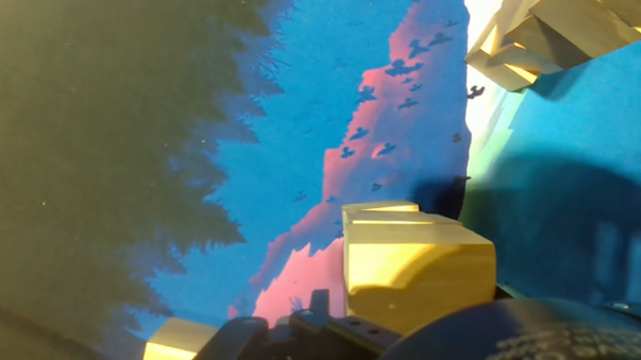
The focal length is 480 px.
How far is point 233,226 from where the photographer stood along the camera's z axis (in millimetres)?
424

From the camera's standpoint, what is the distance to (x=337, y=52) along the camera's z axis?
0.42 m

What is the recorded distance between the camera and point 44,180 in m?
0.42

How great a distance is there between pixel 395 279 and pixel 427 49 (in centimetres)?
29.0

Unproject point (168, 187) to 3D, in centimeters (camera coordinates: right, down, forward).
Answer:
(-13.3, 0.7, 42.2)

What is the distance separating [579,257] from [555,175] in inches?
3.05

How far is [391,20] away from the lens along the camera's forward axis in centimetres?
41.8

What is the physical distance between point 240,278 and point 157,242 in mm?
79

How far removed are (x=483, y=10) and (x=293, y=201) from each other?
9.22 inches

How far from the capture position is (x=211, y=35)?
41.7 centimetres

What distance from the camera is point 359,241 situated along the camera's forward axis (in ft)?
0.61

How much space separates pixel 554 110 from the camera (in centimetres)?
42.3

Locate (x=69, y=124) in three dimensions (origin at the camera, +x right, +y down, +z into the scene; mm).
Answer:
(-215, -47, 419)

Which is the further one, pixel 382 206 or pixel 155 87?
pixel 155 87

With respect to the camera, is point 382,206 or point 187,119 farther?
point 187,119

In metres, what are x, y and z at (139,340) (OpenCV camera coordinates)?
(-0.159, 0.141, 0.426)

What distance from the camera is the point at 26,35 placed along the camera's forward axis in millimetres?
415

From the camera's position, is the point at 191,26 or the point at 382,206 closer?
the point at 382,206

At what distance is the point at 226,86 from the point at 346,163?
123 millimetres

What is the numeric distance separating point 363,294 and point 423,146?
0.867ft

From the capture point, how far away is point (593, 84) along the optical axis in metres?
0.42
